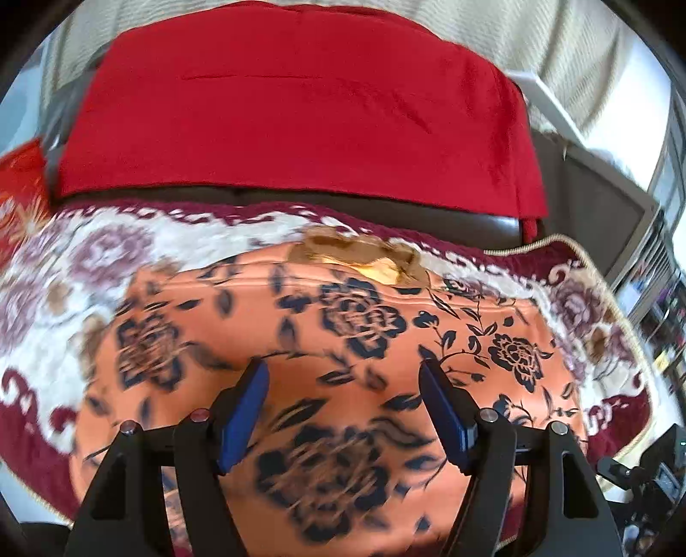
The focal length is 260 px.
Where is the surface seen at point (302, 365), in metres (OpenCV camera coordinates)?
(-0.025, 0.046, 0.166)

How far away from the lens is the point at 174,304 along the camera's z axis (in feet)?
0.616

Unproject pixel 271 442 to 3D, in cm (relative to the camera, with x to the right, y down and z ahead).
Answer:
(-3.8, 8.1, 12.4)

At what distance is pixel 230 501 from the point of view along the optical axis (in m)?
0.098

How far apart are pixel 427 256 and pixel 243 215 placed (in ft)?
0.875

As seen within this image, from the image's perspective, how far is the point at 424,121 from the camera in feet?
1.272

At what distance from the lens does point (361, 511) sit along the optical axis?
104 millimetres

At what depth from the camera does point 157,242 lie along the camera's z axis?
0.273 m

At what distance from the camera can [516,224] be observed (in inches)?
17.99

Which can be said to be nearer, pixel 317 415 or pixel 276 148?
pixel 317 415

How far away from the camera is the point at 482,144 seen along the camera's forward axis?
0.411 metres

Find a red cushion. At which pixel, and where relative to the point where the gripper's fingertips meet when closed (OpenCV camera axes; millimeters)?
[296,115], offset (-72, -321, 221)

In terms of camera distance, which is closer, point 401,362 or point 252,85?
point 401,362

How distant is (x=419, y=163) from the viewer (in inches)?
15.72

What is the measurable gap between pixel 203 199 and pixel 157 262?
157mm

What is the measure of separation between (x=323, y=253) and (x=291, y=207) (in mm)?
147

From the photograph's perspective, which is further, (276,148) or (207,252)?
(276,148)

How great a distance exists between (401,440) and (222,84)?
1.761 feet
